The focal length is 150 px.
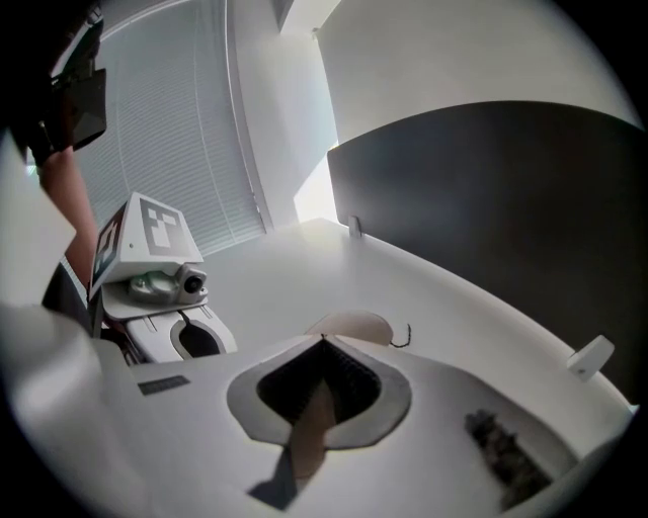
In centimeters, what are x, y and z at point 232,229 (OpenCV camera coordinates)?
(-42.2, -13.7, 62.6)

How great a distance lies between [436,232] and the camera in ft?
0.696

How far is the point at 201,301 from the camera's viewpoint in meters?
0.123

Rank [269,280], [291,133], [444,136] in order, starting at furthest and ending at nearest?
1. [291,133]
2. [269,280]
3. [444,136]

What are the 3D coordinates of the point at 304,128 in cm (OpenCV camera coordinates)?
(-9.2, -57.1, 54.6)

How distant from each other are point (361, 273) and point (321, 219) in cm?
46.2

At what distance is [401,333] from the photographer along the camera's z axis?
171 millimetres

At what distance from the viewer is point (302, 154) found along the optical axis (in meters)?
0.593

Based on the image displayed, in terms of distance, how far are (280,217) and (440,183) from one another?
0.625 m

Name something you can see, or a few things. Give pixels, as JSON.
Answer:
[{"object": "thin dark cord", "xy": [408, 342]}]

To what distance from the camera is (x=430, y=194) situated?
0.195 meters

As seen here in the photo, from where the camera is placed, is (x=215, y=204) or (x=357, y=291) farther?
(x=215, y=204)

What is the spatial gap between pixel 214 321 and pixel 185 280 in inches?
1.92

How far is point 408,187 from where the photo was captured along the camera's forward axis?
0.227m

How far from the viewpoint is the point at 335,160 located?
1.255 feet

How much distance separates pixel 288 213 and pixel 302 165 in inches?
9.03

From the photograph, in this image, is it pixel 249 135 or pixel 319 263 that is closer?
pixel 319 263

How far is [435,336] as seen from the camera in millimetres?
153
